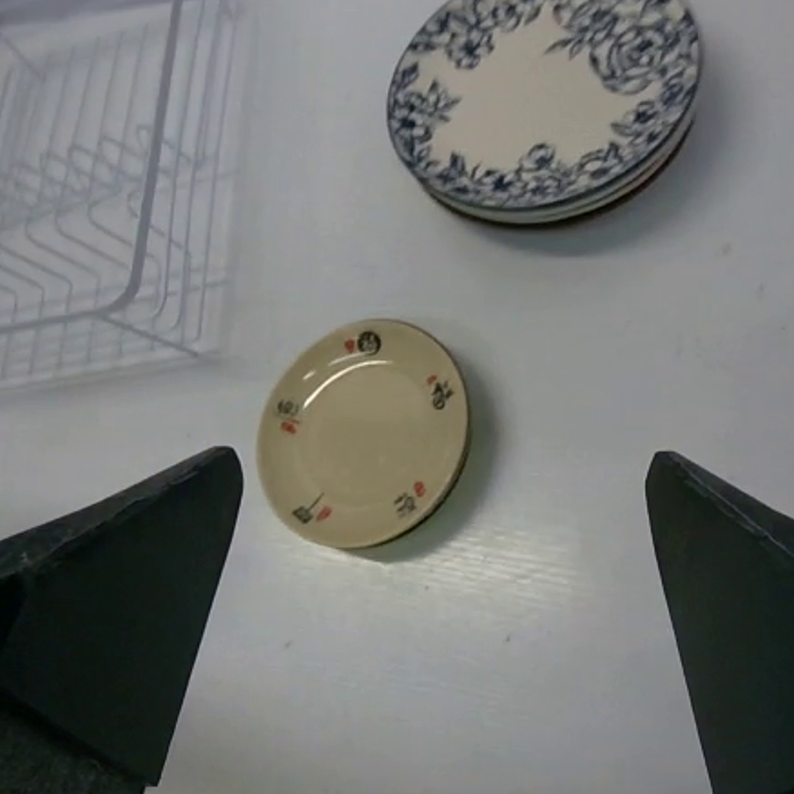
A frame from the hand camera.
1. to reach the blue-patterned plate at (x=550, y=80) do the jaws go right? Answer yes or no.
yes
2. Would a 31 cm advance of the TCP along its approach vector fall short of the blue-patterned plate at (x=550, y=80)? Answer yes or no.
yes
